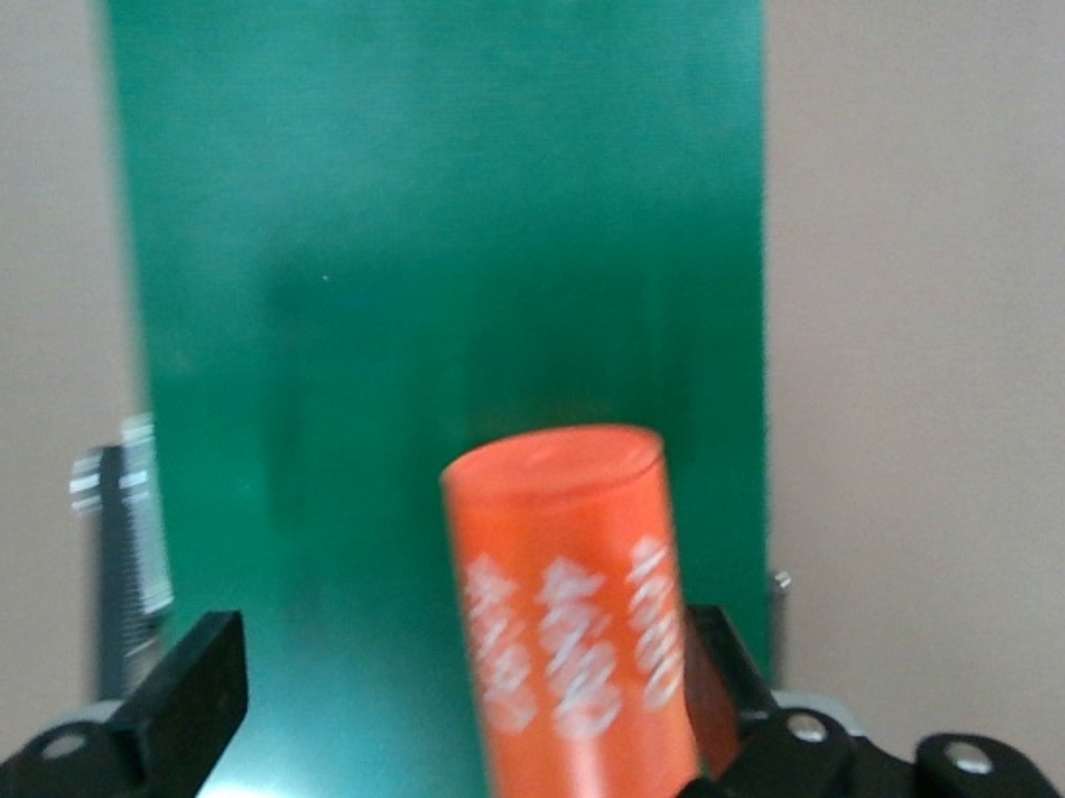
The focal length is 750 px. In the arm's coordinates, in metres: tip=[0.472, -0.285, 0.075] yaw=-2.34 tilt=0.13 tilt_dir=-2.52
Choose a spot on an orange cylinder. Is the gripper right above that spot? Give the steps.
Orange cylinder: at (569, 605)
Going straight down, the gripper lands at: (469, 625)
Gap right in the picture ≈ 0.019 m
Gap up in the picture ≈ 0.012 m
Picture right, in the arm's axes = (cos(yaw), sin(yaw)) = (cos(-2.34), sin(-2.34)) = (-0.696, -0.718)
Picture up, in the arm's axes = (-sin(yaw), cos(yaw)) = (0.718, -0.696)
Move = gap right × picture right + gap up × picture up = 0.019 × (-0.696, -0.718) + 0.012 × (0.718, -0.696) = (-0.005, -0.022) m
Target = tip + move = (0.472, -0.285) + (-0.005, -0.022) = (0.467, -0.307) m
Distance to move = √((-0.005)² + (-0.022)²) = 0.023 m
Lined up (within 0.02 m)? 0.023 ≥ 0.02, so no
